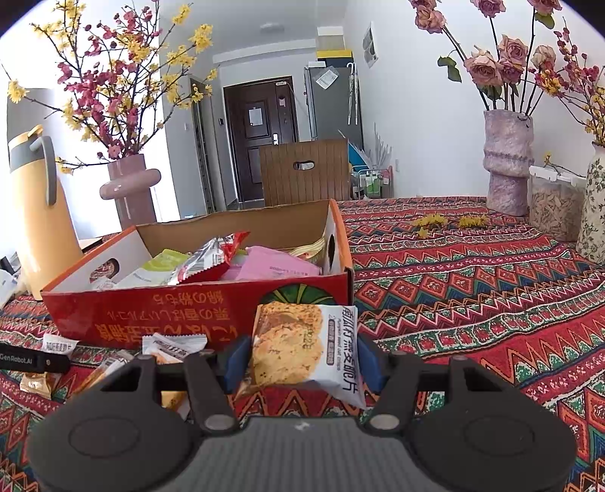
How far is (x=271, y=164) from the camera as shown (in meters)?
1.177

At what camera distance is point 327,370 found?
0.112 meters

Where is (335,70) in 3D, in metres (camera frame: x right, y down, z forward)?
(0.353, -2.182, 2.445)

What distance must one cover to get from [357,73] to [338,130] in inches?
27.75

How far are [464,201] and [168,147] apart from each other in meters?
2.777

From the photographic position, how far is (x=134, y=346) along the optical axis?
8.74 inches

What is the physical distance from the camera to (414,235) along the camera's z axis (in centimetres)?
42.3

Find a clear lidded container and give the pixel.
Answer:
[552,208]

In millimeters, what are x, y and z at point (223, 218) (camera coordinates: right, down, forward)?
(-116, -80, 394)

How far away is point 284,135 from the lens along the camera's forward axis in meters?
4.348

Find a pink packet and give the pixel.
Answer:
(276, 265)

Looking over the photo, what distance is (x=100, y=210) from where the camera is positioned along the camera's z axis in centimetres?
251.0

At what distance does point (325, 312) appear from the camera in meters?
0.132

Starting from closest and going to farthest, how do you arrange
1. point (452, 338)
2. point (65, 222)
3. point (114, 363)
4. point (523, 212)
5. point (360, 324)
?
point (114, 363) < point (452, 338) < point (360, 324) < point (65, 222) < point (523, 212)

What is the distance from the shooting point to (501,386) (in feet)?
0.204

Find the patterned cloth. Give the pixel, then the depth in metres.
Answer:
(492, 303), 0.230 metres

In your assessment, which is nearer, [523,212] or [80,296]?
[80,296]

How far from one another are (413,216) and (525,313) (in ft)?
1.115

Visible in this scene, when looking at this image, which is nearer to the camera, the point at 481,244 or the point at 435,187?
the point at 481,244

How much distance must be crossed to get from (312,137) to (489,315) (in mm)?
3084
